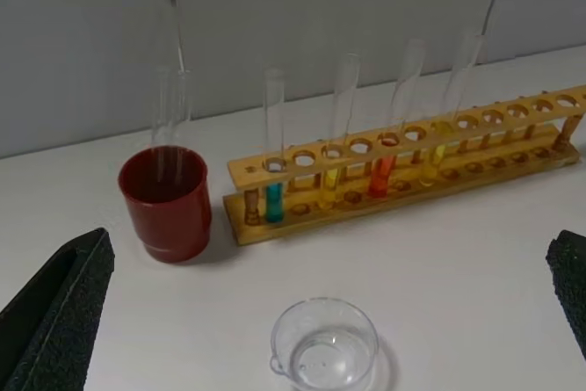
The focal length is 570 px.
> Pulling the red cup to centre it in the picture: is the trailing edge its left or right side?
left
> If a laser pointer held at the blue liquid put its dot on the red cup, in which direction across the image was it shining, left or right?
left
